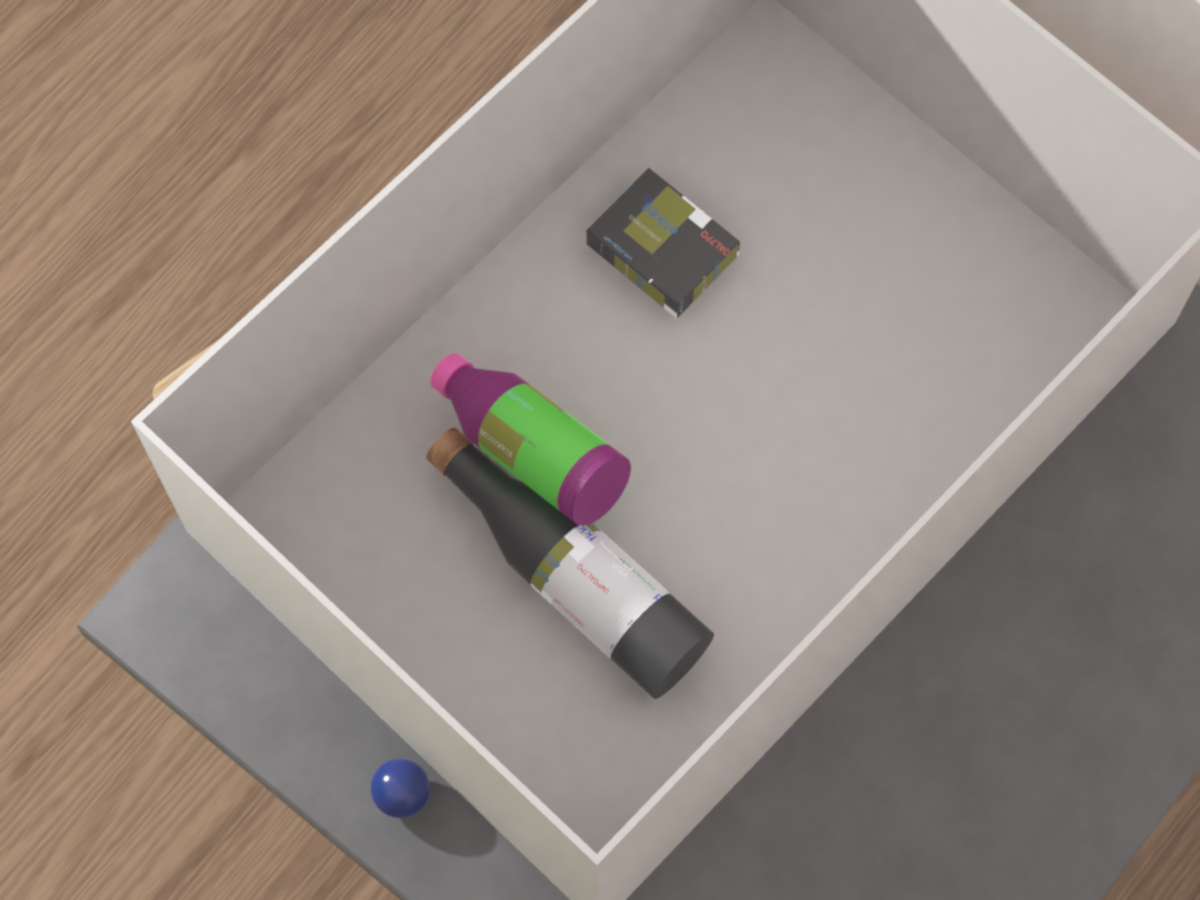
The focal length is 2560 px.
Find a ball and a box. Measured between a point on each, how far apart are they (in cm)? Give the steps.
Ball: pixel (400, 788), depth ≈ 168.9 cm
Box: pixel (662, 242), depth ≈ 183.4 cm
Offset in the image plane ≈ 41.2 cm
Depth offset = 183.4 - 168.9 = 14.5 cm
Total distance = √(offset in the image plane² + depth offset²) = √(41.2² + 14.5²) = 43.7 cm
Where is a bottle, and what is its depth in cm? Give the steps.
Position in the image: (534, 439)
Opposite edges: (438, 365), (615, 501)
Size in pixels = √((615 - 438)² + (501 - 365)²) = 223 px
Real size ≈ 15.9 cm
Distance from the camera = focal length × real size / size in pixels = 2560 × 15.9 / 223 = 182.5 cm
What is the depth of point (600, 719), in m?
1.741
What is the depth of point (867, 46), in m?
1.873
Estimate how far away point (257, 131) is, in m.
2.659
